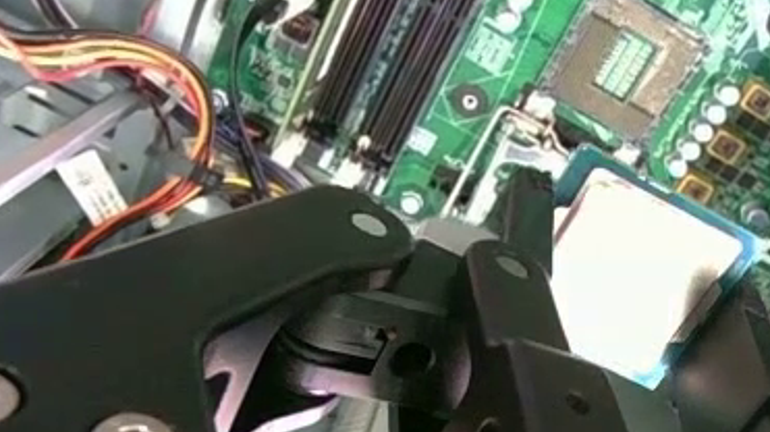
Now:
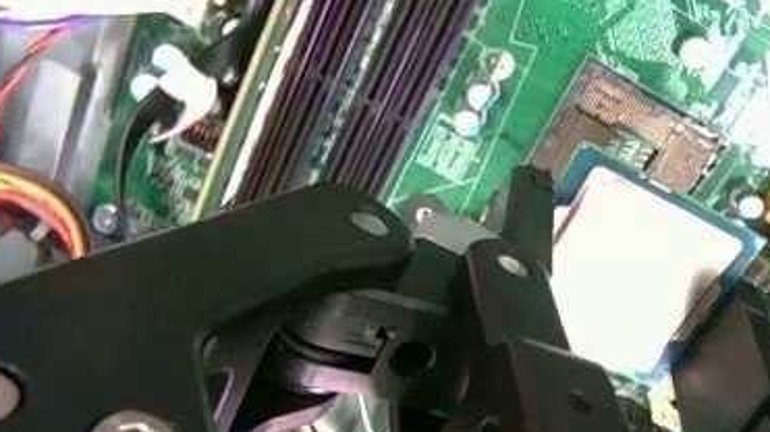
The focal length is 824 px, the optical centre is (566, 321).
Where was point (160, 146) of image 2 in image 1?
[263, 39]
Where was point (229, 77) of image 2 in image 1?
out of view
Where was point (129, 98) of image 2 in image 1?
out of view
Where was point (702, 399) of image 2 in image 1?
on the gripper
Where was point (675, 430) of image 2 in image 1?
hidden
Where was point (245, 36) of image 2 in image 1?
out of view
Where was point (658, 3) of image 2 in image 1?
out of view
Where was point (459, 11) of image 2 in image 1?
out of view
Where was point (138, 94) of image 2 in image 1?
out of view
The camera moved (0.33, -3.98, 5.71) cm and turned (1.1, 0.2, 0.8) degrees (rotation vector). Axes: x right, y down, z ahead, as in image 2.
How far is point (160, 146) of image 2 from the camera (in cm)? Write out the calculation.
In image 1: (263, 39)
Lens distortion: small
Without the rotation = (263, 39) rotated by (-1.1, -0.2, -0.8) degrees = (258, 60)
Shift in x = 258 - 160 = 98 px
Pixels from centre = 258 - 566 = -308 px
Depth = (focal length × move right - pixels from centre × move ahead) / shift = (824 × 0.33 - (-308) × 5.71) / 98 = (271.92 - (-1758.68)) / 98 = 2030.6 / 98 = 20.7 cm
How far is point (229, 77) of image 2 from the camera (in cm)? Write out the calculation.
In image 1: out of view, so can't triangulate
Depth ≈ 18.9 cm
